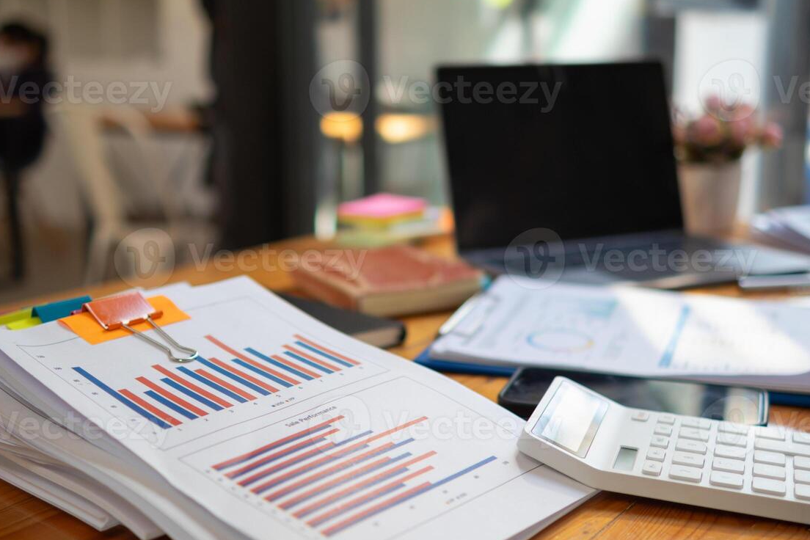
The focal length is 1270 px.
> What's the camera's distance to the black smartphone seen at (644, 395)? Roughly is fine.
The camera sees the black smartphone seen at (644, 395) at a depth of 25 inches.
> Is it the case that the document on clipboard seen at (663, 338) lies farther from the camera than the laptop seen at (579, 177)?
Nope.
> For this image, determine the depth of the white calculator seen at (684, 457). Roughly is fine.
The distance between the lens and the white calculator seen at (684, 457) is 22 inches.
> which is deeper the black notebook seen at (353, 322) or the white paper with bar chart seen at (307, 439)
When the black notebook seen at (353, 322) and the white paper with bar chart seen at (307, 439) are compared by camera distance, the farther is the black notebook.
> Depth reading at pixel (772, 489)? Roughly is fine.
Along the camera's viewing axis, pixel (772, 489) is 21 inches out.
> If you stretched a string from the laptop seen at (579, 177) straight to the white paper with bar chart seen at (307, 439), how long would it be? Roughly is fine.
A straight line from the laptop seen at (579, 177) to the white paper with bar chart seen at (307, 439) would be 18 inches long.
